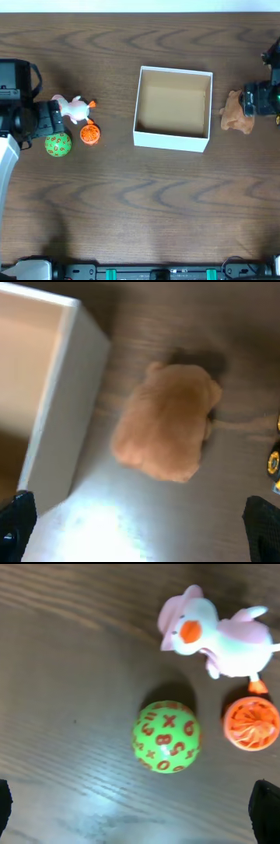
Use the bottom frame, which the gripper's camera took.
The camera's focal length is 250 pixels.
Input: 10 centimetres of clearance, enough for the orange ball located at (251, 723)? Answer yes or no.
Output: Yes
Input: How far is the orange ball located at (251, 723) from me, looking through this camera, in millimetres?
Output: 236 millimetres
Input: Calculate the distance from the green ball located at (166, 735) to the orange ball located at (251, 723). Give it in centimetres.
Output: 9.1 centimetres
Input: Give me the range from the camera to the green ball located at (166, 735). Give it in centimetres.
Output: 20.6 centimetres
